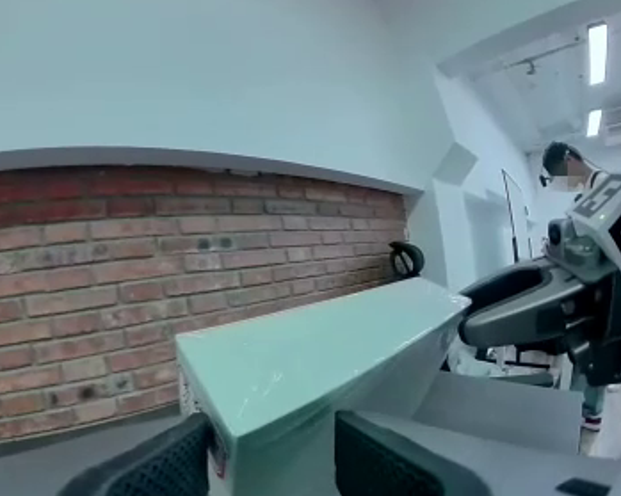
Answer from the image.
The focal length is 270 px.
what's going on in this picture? a gripper with two dark, textured fingers is up close to a long pale box, with a brick wall behind it and a robot arm and a person off to the right.
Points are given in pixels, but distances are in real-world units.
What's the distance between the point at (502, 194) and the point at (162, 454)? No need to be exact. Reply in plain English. That's roughly 3336 millimetres.
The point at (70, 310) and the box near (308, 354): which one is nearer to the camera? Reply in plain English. The box near (308, 354) sits closer.
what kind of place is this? it's an indoor room with white walls, a section of exposed red brick and bright ceiling lights.
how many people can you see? just one
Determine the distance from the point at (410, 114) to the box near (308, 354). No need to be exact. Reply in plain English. Approximately 1630 millimetres.
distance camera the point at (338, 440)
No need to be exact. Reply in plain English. Somewhere near 85 millimetres.
